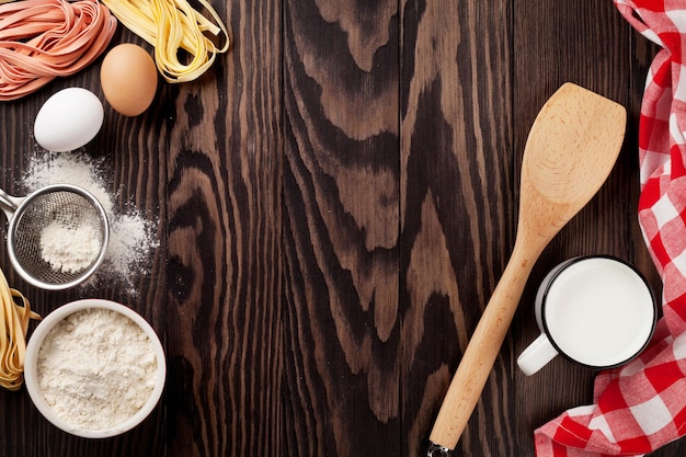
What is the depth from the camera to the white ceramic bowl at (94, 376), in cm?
65.5
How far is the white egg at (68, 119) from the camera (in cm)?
67.8
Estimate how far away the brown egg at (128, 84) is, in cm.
68.8
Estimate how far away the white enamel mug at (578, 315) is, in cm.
68.8
